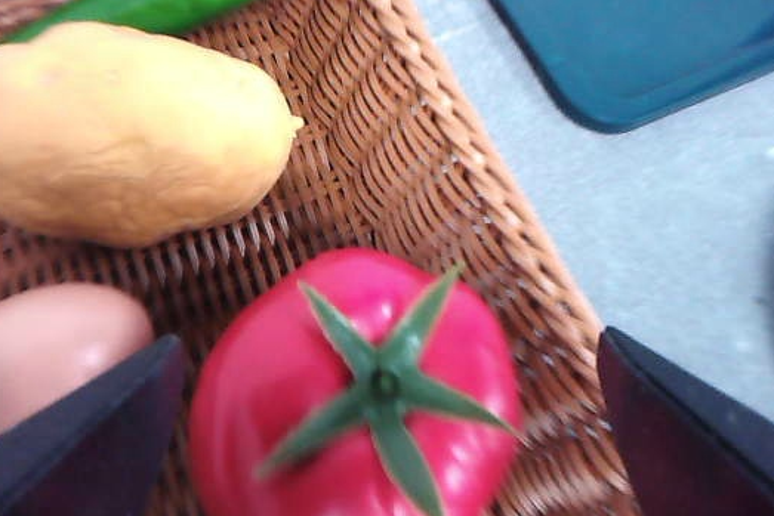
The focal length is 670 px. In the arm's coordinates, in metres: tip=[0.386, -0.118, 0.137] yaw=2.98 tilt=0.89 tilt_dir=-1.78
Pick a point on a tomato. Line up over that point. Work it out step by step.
Tomato: at (274, 371)
Where the gripper would land: (389, 388)
Error right in the image ≈ -0.026 m
Error up in the image ≈ 0.004 m
Image right, in the arm's axes = (cos(yaw), sin(yaw)) = (cos(2.98), sin(2.98)) = (-0.987, 0.161)
Image up, in the arm's axes = (-sin(yaw), cos(yaw)) = (-0.161, -0.987)
Move = error right × image right + error up × image up = -0.026 × (-0.987, 0.161) + 0.004 × (-0.161, -0.987) = (0.025, -0.008) m
Target = tip + move = (0.386, -0.118) + (0.025, -0.008) = (0.411, -0.126) m
Length of the move = √(0.025² + (-0.008)²) = 0.026 m
Lined up already (within 0.02 m)? 0.026 ≥ 0.02, so no
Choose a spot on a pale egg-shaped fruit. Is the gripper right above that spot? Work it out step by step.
Pale egg-shaped fruit: at (110, 135)
Where the gripper would land: (389, 388)
Error right in the image ≈ -0.075 m
Error up in the image ≈ 0.067 m
Image right, in the arm's axes = (cos(yaw), sin(yaw)) = (cos(2.98), sin(2.98)) = (-0.987, 0.161)
Image up, in the arm's axes = (-sin(yaw), cos(yaw)) = (-0.161, -0.987)
Move = error right × image right + error up × image up = -0.075 × (-0.987, 0.161) + 0.067 × (-0.161, -0.987) = (0.063, -0.078) m
Target = tip + move = (0.386, -0.118) + (0.063, -0.078) = (0.449, -0.196) m
Length of the move = √(0.063² + (-0.078)²) = 0.100 m
Lined up (within 0.02 m)? 0.100 ≥ 0.02, so no
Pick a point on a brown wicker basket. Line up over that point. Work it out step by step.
Brown wicker basket: at (397, 172)
Where the gripper would land: (389, 388)
Error right in the image ≈ 0.004 m
Error up in the image ≈ 0.080 m
Image right, in the arm's axes = (cos(yaw), sin(yaw)) = (cos(2.98), sin(2.98)) = (-0.987, 0.161)
Image up, in the arm's axes = (-sin(yaw), cos(yaw)) = (-0.161, -0.987)
Move = error right × image right + error up × image up = 0.004 × (-0.987, 0.161) + 0.080 × (-0.161, -0.987) = (-0.017, -0.078) m
Target = tip + move = (0.386, -0.118) + (-0.017, -0.078) = (0.369, -0.196) m
Length of the move = √((-0.017)² + (-0.078)²) = 0.080 m
Lined up already (within 0.02 m)? 0.080 ≥ 0.02, so no
